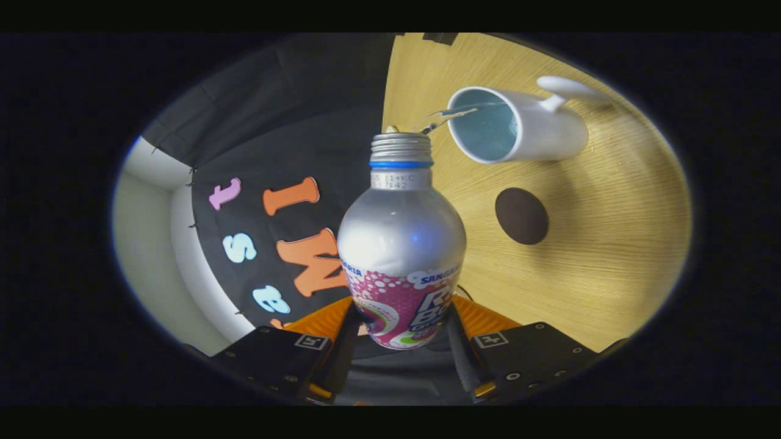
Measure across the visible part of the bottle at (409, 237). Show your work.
Actual size ≈ 6.1 cm
Opposite edges: (340, 258), (461, 222)
Apparent size = √((461 - 340)² + (258 - 222)²) = 126 px
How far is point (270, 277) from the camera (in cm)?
77.9
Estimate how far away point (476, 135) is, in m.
0.14
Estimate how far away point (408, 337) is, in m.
0.11
